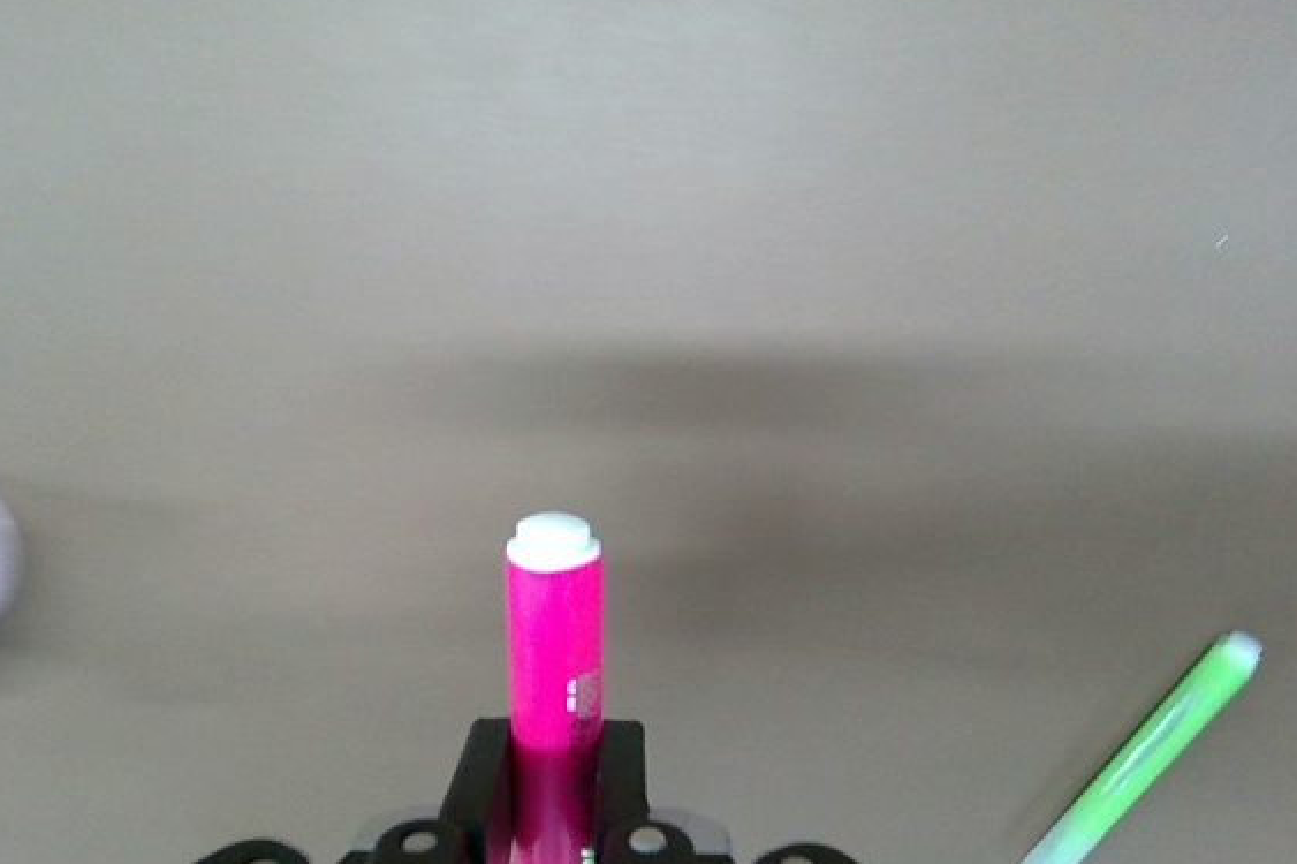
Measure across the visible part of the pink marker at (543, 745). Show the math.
Actual span ≈ 1.4 cm
Endpoints: (514, 745), (597, 745)
Span in the image = 597 - 514 = 83 px
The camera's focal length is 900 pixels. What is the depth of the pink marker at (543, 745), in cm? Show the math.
Distance = focal length × actual span / span in the image = 900 × 1.4 / 83 = 15.2 cm
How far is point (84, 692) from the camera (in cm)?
39.2
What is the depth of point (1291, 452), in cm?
32.5
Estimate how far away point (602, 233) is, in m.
0.324
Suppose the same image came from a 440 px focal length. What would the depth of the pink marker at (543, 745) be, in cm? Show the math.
Distance = focal length × actual span / span in the image = 440 × 1.4 / 83 = 7.4 cm
